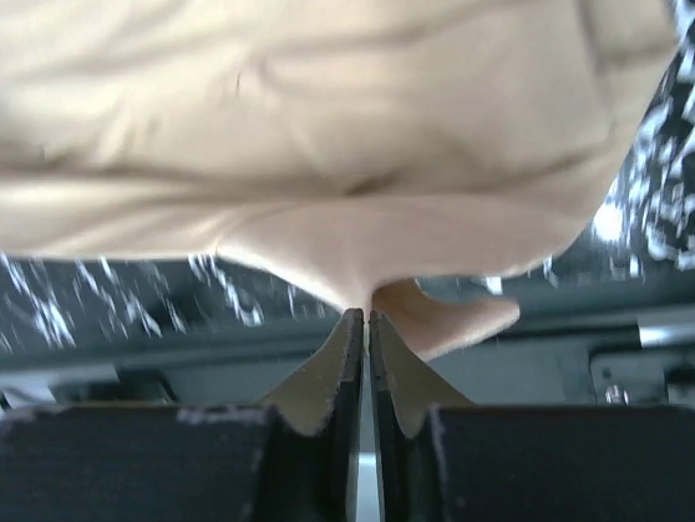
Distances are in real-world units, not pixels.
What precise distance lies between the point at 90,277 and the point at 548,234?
1.377 ft

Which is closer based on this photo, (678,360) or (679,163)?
(679,163)

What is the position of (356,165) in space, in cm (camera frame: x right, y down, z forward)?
(0.6, -6.2, 31.6)

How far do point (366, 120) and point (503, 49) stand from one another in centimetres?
8.9

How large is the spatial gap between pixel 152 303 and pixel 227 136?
0.204 meters

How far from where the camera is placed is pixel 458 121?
0.278m

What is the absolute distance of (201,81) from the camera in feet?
1.069

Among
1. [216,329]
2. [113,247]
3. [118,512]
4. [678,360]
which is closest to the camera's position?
[118,512]

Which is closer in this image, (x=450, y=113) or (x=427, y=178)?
(x=450, y=113)

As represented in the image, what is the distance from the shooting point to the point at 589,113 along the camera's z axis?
0.812ft

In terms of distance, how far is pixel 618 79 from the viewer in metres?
0.237

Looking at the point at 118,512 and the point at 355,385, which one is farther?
the point at 355,385

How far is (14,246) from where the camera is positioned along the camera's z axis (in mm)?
451

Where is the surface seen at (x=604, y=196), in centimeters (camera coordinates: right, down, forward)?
(14.6, -3.7, 26.9)

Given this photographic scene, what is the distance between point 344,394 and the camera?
0.279 feet

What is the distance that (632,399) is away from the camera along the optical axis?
31.5 centimetres

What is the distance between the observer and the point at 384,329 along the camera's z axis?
125 mm

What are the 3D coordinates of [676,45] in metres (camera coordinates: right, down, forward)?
(0.158, -0.103, 0.223)

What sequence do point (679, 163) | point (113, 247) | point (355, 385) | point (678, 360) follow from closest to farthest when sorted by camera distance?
point (355, 385), point (679, 163), point (678, 360), point (113, 247)

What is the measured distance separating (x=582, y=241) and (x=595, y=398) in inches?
4.63

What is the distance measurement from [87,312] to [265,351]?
209mm

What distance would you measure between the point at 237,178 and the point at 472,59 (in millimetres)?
183

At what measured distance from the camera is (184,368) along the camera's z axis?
1.630 ft
